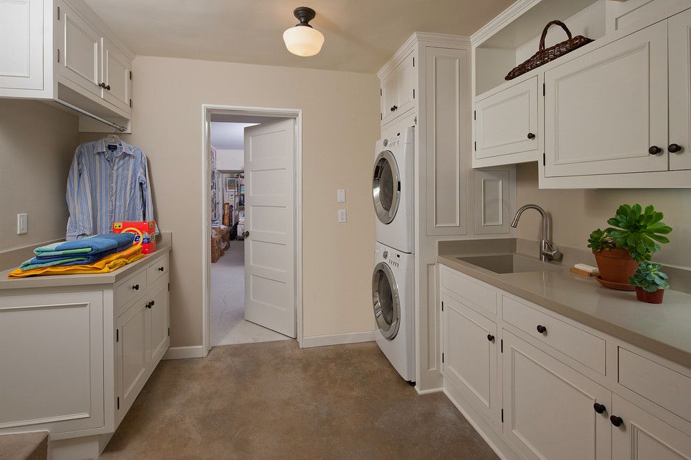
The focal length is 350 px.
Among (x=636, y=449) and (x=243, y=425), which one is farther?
(x=243, y=425)

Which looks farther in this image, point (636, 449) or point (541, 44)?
point (541, 44)

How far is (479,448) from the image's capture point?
1.83 meters

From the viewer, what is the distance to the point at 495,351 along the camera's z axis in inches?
68.4

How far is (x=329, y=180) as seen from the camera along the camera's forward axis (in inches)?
120

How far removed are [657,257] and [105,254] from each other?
2.68 m

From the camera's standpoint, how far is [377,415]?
83.1 inches

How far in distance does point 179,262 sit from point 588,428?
2.74 meters

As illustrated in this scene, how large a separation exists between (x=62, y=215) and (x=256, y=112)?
1.58 metres

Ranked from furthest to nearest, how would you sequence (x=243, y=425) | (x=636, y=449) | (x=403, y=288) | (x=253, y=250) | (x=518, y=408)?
(x=253, y=250), (x=403, y=288), (x=243, y=425), (x=518, y=408), (x=636, y=449)

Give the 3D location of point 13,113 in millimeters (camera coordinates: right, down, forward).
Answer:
(-1819, -637, 1931)

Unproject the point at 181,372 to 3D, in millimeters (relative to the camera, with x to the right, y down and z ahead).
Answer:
(-1218, 1062, 2621)

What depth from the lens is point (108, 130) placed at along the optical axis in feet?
8.66

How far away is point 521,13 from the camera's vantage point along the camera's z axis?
189cm

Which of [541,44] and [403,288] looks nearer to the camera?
[541,44]

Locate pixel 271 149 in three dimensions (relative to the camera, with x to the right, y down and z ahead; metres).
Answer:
(-0.69, -0.75, 3.28)

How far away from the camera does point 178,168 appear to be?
9.14 feet

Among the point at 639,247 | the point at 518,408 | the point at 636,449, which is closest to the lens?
the point at 636,449

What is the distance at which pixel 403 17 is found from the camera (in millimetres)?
2098

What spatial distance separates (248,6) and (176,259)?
190cm

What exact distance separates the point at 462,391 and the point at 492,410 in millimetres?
308

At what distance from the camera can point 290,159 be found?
3.10 metres

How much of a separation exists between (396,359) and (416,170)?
4.40ft
